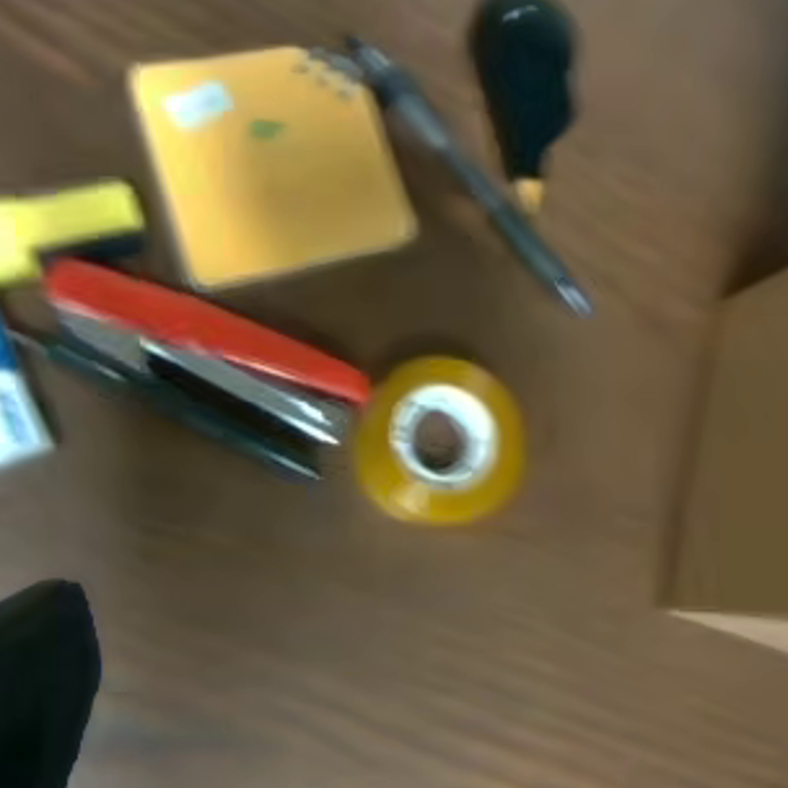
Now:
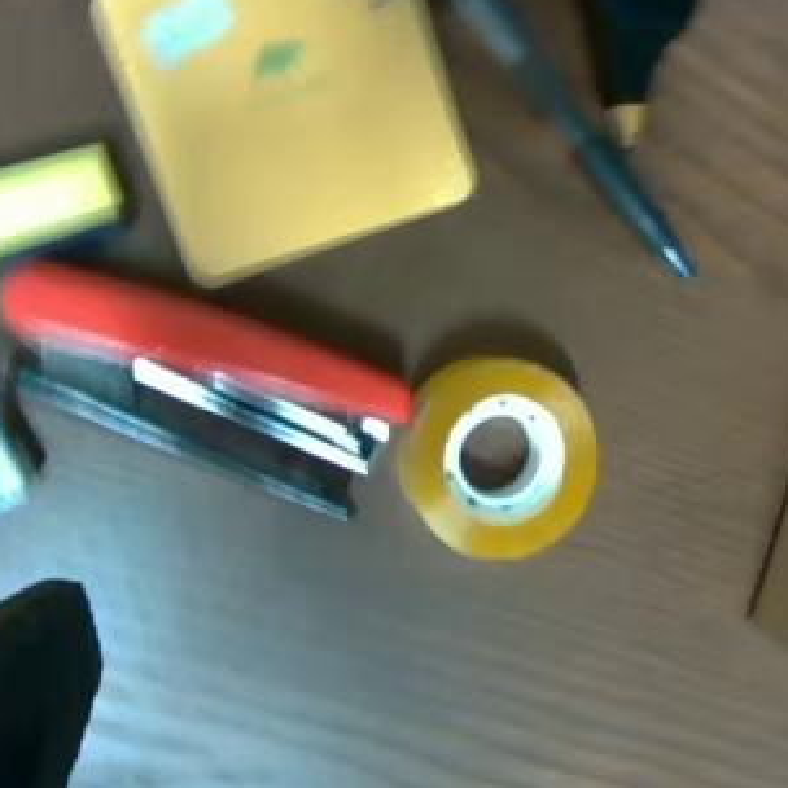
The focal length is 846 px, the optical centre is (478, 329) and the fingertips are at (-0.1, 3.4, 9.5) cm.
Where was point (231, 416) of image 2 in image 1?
[228, 387]
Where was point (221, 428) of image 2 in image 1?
[217, 399]
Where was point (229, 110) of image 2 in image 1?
[227, 164]
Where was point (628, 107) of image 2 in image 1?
[528, 182]
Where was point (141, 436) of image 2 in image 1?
[146, 405]
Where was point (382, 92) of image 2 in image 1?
[343, 160]
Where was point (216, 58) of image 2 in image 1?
[218, 128]
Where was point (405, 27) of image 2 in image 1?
[361, 118]
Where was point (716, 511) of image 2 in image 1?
[622, 513]
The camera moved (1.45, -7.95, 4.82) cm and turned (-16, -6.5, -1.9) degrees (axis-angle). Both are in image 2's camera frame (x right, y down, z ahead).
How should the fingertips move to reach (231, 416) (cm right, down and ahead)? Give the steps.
In image 1: (228, 387)
Lens distortion: small
Without the rotation = (228, 387) rotated by (16, 6.5, 1.9) degrees = (328, 143)
Disparity in y = 143 − 416 = -273 px
Pixels from centre = 143 − 329 = -186 px
Depth = (focal length × move down − pixels from centre × move ahead) ÷ disparity = (846 × (-7.95) − (-186) × 4.82) ÷ (-273) = (-6725.7 − (-896.52)) ÷ (-273) = -5829.18 ÷ (-273) = 21.4 cm
Right of the camera = (x − centre x) × depth ÷ focal length = (231 − 478) × 21.4 ÷ 846 = -6.2 cm
Down from the camera = (y − centre y) × depth ÷ focal length = (416 − 329) × 21.4 ÷ 846 = 2.2 cm
From the fingertips = (right, down, depth) − fingertips = (-6.2, 2.2, 21.4) − (-0.1, 3.4, 9.5) = (-6.1, -1.2, 11.9) cm
Would the fingertips close on that exact spot? no
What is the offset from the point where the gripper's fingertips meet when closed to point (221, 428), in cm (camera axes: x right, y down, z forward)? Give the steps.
In image 1: (217, 399)
Lens distortion: small
Without the rotation = (217, 399) rotated by (16, 6.5, 1.9) degrees = (318, 154)
Disparity in y = 154 − 428 = -274 px
Pixels from centre = 154 − 329 = -175 px
Depth = (focal length × move down − pixels from centre × move ahead) ÷ disparity = (846 × (-7.95) − (-175) × 4.82) ÷ (-274) = (-6725.7 − (-843.5)) ÷ (-274) = -5882.2 ÷ (-274) = 21.5 cm
Right of the camera = (x − centre x) × depth ÷ focal length = (221 − 478) × 21.5 ÷ 846 = -6.5 cm
Down from the camera = (y − centre y) × depth ÷ focal length = (428 − 329) × 21.5 ÷ 846 = 2.5 cm
From the fingertips = (right, down, depth) − fingertips = (-6.5, 2.5, 21.5) − (-0.1, 3.4, 9.5) = (-6.4, -0.9, 12.0) cm
Would the fingertips close on that exact spot? no
